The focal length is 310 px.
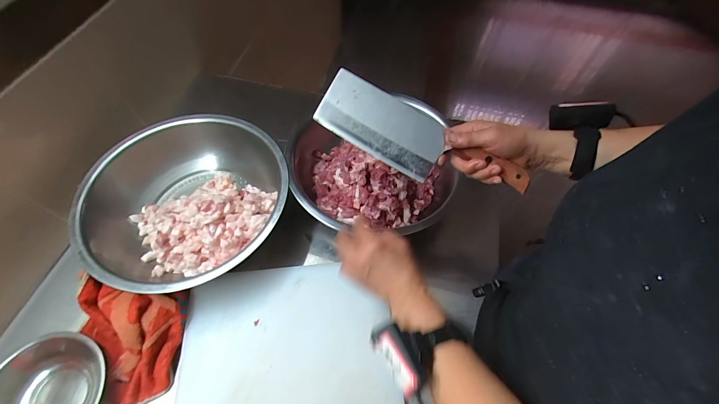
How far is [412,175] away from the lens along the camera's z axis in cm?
44.5

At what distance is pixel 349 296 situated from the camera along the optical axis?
546 mm

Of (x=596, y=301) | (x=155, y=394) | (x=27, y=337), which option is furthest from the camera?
(x=27, y=337)

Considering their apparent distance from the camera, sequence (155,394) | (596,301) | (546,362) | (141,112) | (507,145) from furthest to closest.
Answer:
(141,112) > (155,394) > (507,145) > (546,362) > (596,301)

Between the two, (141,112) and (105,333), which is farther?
(141,112)

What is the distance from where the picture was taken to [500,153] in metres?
0.408

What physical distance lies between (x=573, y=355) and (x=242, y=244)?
48.5 centimetres

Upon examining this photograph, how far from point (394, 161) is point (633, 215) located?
0.275 meters

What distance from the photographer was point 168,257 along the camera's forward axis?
0.554m

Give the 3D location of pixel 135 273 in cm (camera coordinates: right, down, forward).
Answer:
(-34.5, 11.1, 48.4)

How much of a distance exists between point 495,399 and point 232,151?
0.609 metres

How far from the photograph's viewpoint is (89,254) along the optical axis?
47.7 centimetres

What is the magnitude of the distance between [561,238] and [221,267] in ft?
1.442

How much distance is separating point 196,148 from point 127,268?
0.924 ft

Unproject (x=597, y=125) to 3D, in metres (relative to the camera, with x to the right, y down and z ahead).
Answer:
(0.306, -0.098, 0.404)

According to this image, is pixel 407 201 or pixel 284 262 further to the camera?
pixel 284 262

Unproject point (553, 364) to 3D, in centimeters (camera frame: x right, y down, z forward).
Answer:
(12.8, 10.7, 20.8)

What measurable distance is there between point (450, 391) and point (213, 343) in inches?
14.44

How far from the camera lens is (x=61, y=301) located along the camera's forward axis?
1.760ft

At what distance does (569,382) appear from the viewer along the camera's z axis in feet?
0.622

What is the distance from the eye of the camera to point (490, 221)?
795 mm

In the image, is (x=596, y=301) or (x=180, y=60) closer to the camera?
(x=596, y=301)

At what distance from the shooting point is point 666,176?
206 millimetres
